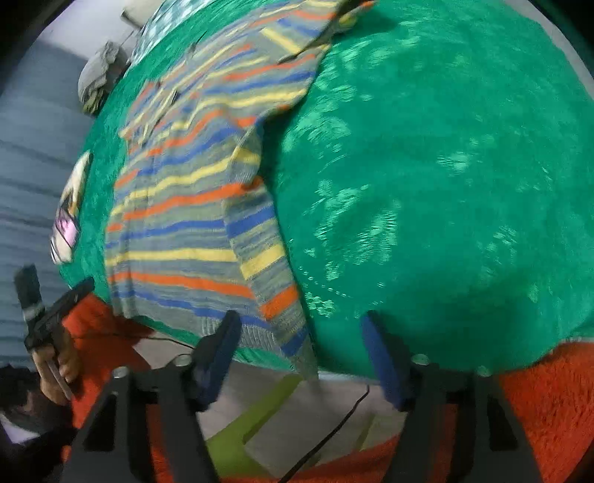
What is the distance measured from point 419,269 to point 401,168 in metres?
0.065

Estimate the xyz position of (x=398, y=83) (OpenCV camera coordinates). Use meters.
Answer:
(0.079, -0.137, 0.135)

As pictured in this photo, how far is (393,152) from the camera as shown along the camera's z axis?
0.135m

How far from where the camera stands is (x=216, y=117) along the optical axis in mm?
203

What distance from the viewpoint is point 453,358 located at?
0.109 meters

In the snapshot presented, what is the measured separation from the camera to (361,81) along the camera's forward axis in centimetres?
14.9

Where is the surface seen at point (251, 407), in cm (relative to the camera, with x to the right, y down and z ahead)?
(-9.7, 30.7, 38.2)

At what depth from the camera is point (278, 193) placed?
0.167 meters

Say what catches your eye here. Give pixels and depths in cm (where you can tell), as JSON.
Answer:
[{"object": "green cloth", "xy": [427, 186], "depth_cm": 12.4}, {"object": "sweater", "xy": [178, 223], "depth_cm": 20.9}, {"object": "lime-green strip", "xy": [253, 416], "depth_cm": 34.7}, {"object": "black cable", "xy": [339, 425]}]

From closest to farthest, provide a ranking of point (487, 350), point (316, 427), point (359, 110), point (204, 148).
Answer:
point (487, 350)
point (359, 110)
point (204, 148)
point (316, 427)

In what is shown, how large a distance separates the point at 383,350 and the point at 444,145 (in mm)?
134

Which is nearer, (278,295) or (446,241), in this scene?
(446,241)

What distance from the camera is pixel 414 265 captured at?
125mm

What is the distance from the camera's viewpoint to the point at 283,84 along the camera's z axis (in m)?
0.176

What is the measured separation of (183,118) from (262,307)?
10.62 inches

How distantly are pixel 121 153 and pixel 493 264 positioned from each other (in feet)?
1.973

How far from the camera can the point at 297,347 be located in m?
0.143

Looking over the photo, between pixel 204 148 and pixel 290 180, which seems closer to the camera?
pixel 290 180
